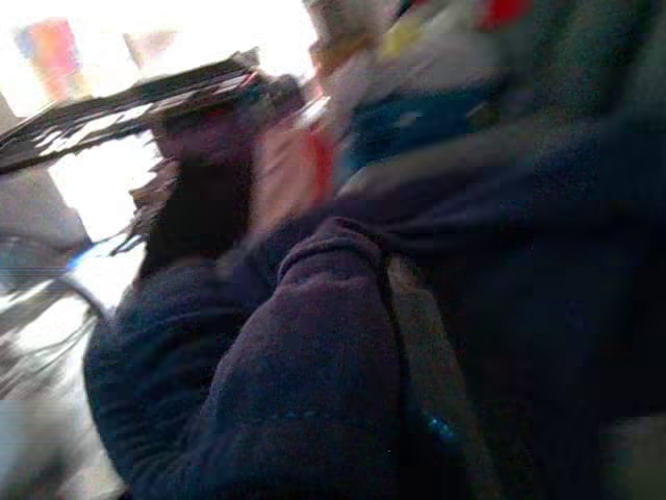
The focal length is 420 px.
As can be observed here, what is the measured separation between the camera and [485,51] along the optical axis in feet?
3.157

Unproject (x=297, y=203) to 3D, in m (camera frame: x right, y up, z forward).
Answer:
(-0.052, 0.063, 0.608)

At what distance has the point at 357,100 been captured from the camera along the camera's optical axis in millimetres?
976

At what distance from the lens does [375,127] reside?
997mm

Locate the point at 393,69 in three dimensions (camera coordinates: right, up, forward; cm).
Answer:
(14.0, 40.8, 95.3)

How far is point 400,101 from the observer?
0.977 meters

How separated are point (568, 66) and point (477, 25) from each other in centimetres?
24.0

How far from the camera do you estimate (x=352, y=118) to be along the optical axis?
99.0 centimetres

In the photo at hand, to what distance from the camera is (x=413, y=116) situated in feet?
3.243

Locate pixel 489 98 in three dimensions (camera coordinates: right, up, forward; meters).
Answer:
(0.372, 0.354, 0.986)

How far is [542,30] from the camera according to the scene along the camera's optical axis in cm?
88.9

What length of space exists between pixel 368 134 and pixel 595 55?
1.629 ft

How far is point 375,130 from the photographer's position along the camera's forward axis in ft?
3.282

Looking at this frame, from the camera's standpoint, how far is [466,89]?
3.189ft
